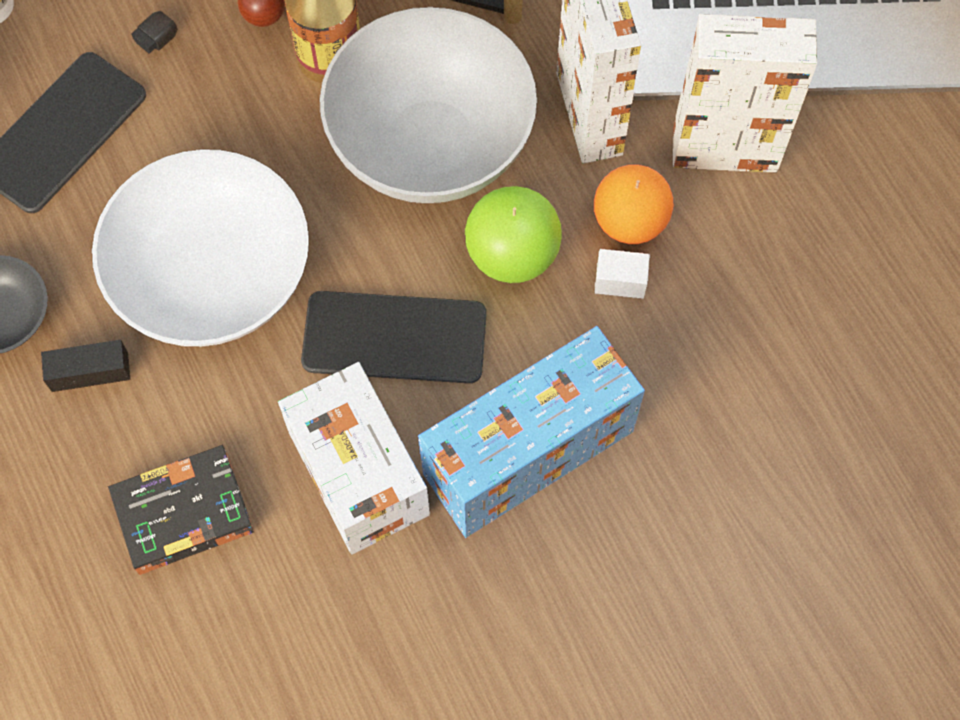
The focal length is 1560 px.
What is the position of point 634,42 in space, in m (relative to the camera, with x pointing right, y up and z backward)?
(0.120, 0.247, -1.216)

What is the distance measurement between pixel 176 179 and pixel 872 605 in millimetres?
678

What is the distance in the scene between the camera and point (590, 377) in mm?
1196

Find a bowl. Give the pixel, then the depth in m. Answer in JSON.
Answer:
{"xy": [428, 104], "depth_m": 1.395}

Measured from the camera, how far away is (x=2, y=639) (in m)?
1.224

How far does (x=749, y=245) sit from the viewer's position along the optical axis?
53.06 inches

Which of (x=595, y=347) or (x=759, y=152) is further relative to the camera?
(x=759, y=152)

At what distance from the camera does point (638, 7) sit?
55.99 inches

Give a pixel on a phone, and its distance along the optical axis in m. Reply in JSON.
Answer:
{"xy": [395, 336], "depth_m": 1.308}

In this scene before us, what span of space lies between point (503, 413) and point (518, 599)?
0.157m

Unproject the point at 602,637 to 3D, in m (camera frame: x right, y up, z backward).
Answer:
(0.096, -0.217, -1.224)

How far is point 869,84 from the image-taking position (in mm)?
1392

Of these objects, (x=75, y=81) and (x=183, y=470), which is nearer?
(x=183, y=470)

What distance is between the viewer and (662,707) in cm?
120.4

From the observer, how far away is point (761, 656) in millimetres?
1219

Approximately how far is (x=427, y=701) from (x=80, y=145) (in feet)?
1.884

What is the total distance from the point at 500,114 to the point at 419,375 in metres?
0.252

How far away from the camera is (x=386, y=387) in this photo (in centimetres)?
130.1

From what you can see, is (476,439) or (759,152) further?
(759,152)
